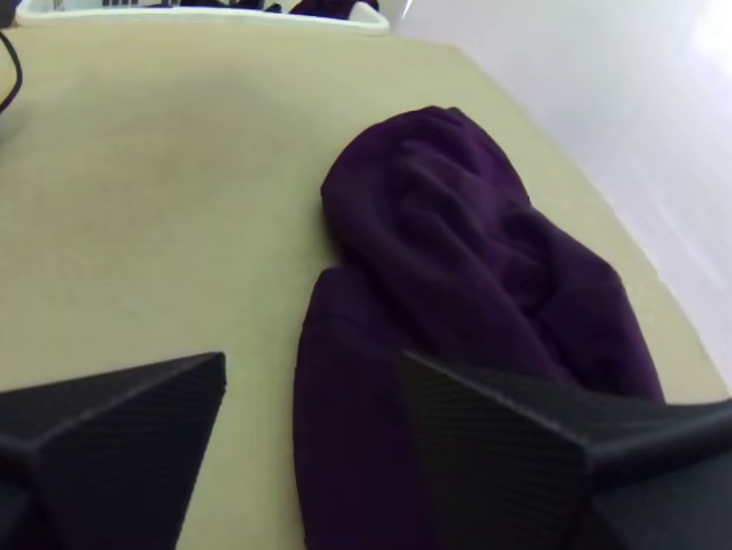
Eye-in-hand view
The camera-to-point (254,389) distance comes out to 9.4 inches.
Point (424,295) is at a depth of 10.3 inches.
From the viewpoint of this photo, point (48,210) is 10.0 inches away.
